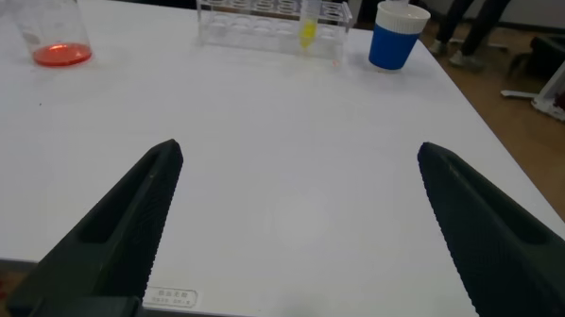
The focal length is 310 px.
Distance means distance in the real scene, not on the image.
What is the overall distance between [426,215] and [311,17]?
1.137 feet

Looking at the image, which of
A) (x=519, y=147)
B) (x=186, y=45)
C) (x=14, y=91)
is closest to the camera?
(x=14, y=91)

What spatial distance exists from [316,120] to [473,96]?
2.10m

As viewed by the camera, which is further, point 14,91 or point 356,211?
point 14,91

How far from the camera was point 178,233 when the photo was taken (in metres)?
0.24

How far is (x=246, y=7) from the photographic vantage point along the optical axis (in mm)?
489

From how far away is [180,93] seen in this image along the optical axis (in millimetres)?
395

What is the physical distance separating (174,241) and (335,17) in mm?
433

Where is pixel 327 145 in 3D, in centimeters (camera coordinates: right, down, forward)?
(5.1, -1.4, 34.9)

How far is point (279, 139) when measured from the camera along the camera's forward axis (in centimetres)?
34.8

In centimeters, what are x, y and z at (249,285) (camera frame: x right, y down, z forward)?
(-2.4, 9.2, 21.9)

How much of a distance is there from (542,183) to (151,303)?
6.112ft

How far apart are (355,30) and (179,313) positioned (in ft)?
2.00

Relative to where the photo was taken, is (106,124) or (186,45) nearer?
(106,124)

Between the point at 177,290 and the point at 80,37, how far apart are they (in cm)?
38.4

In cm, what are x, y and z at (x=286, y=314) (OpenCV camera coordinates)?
(0.3, 10.7, 20.6)

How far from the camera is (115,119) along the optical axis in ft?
1.13

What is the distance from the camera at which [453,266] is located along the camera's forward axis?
24.8 cm

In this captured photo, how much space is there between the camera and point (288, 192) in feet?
0.95

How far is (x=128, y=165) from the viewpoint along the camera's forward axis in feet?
0.96

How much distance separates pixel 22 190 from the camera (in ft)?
0.85

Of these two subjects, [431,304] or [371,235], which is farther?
[371,235]

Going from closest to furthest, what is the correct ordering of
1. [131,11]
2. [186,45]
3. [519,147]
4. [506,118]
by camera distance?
[186,45]
[131,11]
[519,147]
[506,118]
